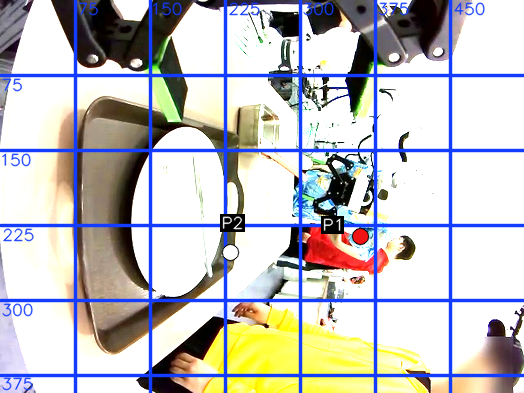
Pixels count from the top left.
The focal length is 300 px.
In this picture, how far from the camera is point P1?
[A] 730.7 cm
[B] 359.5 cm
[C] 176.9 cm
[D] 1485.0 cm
C

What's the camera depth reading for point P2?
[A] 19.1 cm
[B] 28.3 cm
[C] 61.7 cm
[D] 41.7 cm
C

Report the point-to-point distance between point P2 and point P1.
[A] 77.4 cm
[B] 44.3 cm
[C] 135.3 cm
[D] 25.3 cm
C

